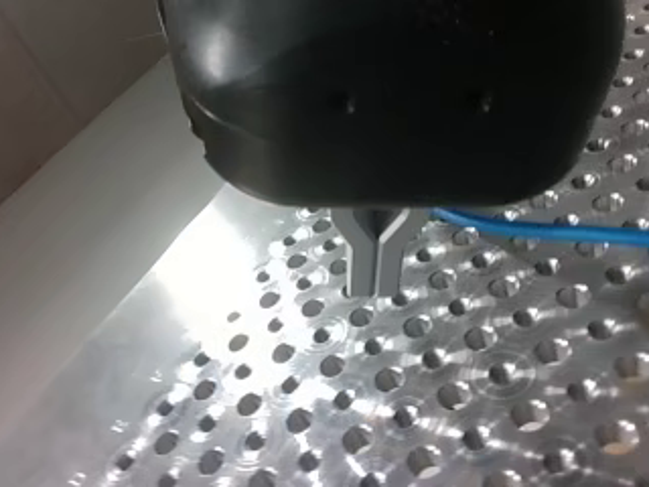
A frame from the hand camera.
Find the depth of the spot at (240, 242). No need to be exact.
26 centimetres.
Estimate how far from the lens the spot at (207, 207) is. No need to be exact.
The spot at (207, 207) sits about 29 centimetres away.
In this picture, how far from the camera is the spot at (51, 153)? No need to be exact.
About 247 centimetres from the camera.
Calculate the distance from the spot at (51, 153) to the spot at (252, 226). No need to be exact.
That's roughly 247 centimetres.
Guess how far the spot at (96, 100) is from the lens. No need to be exact.
Somewhere near 262 centimetres.
Distance between the spot at (96, 100) and the spot at (560, 350) please
No need to be exact.
They're about 273 centimetres apart.
Is the gap between the camera and the spot at (252, 226) smaller than 50 centimetres?
yes
